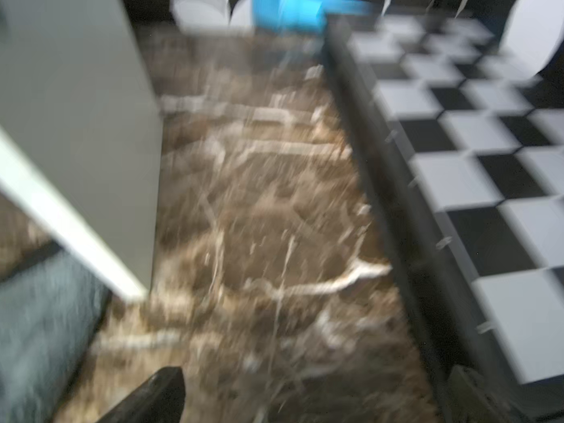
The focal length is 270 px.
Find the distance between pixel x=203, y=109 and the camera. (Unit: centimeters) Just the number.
25.7
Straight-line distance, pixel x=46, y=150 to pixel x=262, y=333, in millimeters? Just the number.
112
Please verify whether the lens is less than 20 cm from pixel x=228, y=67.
Nope.
